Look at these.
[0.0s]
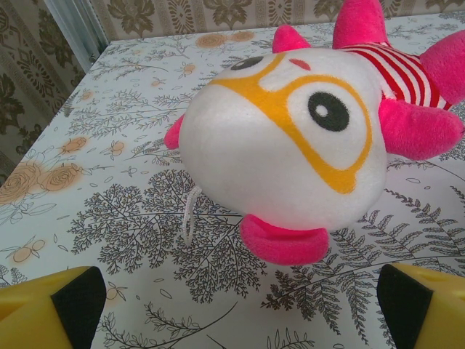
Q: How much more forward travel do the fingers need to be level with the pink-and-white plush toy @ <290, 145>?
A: ~4.6 cm
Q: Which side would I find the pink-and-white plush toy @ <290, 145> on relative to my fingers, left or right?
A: Right
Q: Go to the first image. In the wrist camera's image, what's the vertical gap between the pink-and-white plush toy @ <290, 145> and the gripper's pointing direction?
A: 3.0 cm up
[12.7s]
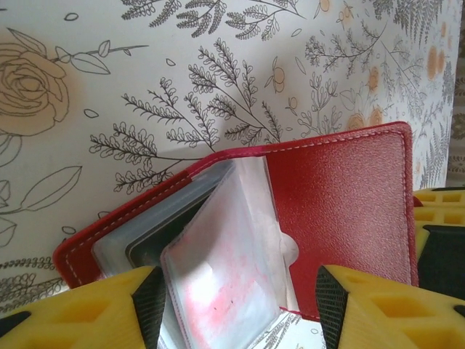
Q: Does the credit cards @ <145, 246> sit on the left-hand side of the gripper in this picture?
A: Yep
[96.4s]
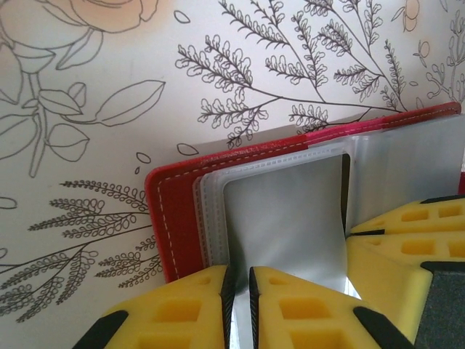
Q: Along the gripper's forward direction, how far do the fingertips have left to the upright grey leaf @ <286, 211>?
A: ~1.7 cm
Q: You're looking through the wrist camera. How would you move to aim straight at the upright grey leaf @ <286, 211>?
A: 1.7 cm right; 1.6 cm up
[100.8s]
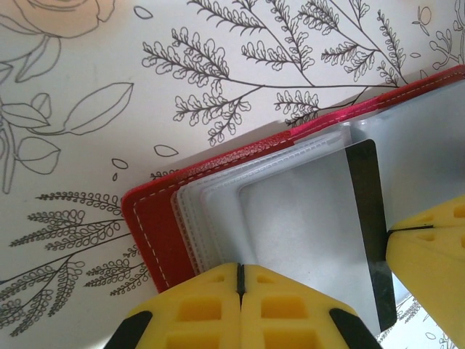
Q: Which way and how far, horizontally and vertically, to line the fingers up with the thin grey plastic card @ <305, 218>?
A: 2.3 cm right; 1.4 cm up
